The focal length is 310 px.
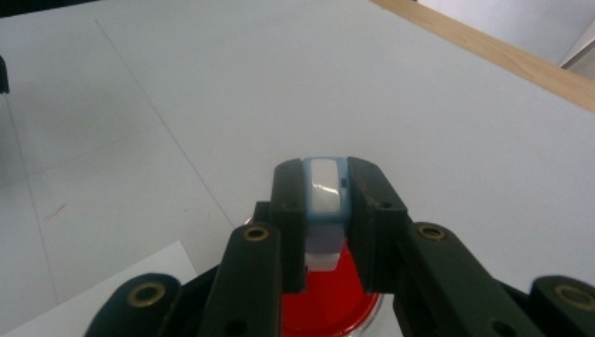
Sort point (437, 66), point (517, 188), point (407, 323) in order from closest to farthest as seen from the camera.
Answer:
point (407, 323)
point (517, 188)
point (437, 66)

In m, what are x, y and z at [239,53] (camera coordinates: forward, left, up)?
(0.301, 0.056, 0.113)

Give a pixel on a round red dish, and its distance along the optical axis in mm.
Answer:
(330, 305), 144 mm

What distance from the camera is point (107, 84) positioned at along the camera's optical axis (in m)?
0.263

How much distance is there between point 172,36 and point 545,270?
359 mm

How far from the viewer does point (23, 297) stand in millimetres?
153

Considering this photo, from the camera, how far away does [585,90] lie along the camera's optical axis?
0.316 meters

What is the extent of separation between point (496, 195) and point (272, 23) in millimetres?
276

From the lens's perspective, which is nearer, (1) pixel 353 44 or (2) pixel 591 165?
(2) pixel 591 165

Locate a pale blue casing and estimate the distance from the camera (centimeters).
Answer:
[323,186], 9.4 centimeters

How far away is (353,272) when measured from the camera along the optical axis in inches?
6.07

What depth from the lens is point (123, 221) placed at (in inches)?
7.18

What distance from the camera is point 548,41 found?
127.7cm

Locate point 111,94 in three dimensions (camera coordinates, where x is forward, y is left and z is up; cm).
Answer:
(25.5, 15.4, 6.2)

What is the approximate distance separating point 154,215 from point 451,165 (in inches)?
7.90

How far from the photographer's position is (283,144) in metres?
0.227

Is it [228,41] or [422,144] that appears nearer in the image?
[422,144]

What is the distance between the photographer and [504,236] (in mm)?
184

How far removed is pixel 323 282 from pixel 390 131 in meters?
0.136
